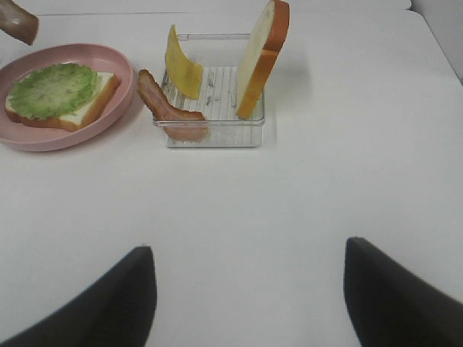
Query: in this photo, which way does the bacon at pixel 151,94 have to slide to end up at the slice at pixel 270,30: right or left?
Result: right
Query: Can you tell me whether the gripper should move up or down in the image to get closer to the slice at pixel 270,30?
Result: up
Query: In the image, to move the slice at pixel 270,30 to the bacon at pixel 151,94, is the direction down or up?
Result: down
